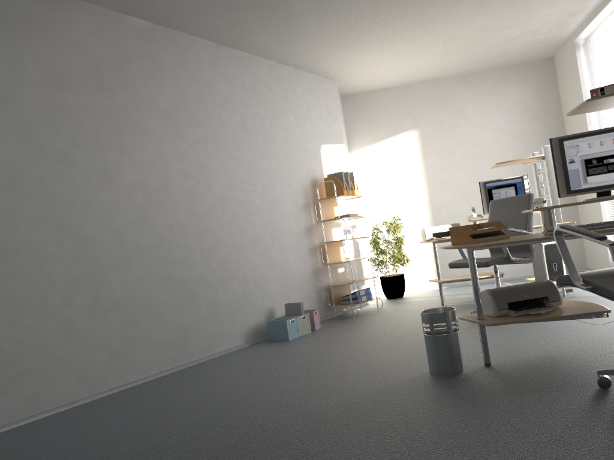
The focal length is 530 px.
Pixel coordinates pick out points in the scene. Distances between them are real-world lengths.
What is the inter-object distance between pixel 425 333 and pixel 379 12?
10.8 ft

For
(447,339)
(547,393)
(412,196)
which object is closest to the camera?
(547,393)

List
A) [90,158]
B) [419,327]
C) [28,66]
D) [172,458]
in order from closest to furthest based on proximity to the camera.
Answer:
[172,458], [28,66], [90,158], [419,327]

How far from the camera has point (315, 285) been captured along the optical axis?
240 inches

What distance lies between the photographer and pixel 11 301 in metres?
3.41

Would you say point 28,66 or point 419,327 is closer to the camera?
point 28,66

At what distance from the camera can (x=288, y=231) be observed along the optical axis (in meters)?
5.82

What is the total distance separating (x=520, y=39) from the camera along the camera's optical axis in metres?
6.48

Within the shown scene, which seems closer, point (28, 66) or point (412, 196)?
point (28, 66)

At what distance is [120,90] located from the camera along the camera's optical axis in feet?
14.1

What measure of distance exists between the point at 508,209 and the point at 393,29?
2260 mm

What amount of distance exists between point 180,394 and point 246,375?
0.49m

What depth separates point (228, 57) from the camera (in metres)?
5.41

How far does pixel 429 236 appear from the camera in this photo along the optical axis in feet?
20.0

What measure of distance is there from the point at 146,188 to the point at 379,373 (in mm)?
2399

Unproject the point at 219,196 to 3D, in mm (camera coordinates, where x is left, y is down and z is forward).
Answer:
(832, -315, 5035)

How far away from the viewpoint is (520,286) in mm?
3246

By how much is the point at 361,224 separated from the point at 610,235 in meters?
3.19

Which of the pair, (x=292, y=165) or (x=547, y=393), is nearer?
(x=547, y=393)

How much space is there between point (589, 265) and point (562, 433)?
232 inches

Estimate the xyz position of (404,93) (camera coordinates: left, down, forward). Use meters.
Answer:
(-1.41, -1.99, 7.71)

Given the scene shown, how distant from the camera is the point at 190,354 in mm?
4507

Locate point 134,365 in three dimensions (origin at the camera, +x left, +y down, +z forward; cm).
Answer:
(132, 104, 406)
